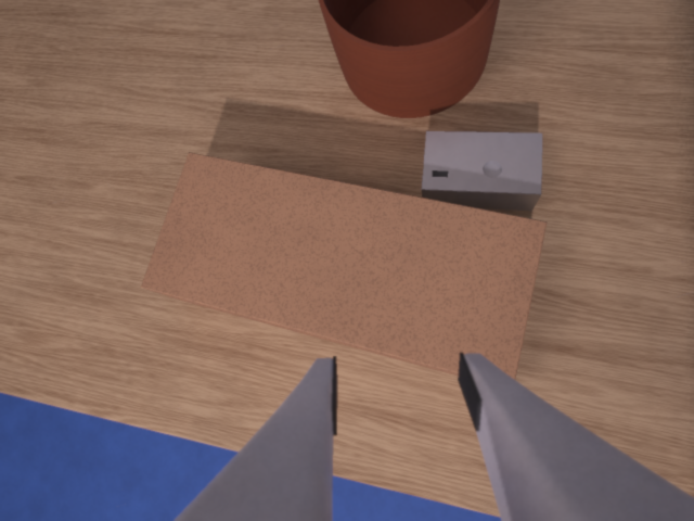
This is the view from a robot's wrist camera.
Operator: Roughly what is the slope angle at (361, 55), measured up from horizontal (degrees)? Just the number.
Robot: 90
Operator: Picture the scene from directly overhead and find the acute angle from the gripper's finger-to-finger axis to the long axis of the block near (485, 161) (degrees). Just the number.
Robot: 8
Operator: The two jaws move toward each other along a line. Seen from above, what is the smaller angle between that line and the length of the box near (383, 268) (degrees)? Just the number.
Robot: 17
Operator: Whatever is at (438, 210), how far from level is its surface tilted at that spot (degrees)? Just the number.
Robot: 0
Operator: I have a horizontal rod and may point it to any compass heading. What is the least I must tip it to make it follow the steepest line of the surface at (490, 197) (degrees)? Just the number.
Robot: 88
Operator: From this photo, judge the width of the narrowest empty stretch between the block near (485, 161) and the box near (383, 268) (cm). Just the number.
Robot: 1.6
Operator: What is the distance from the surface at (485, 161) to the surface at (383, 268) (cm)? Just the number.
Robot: 11.4
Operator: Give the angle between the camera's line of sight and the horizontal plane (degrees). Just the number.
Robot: 73
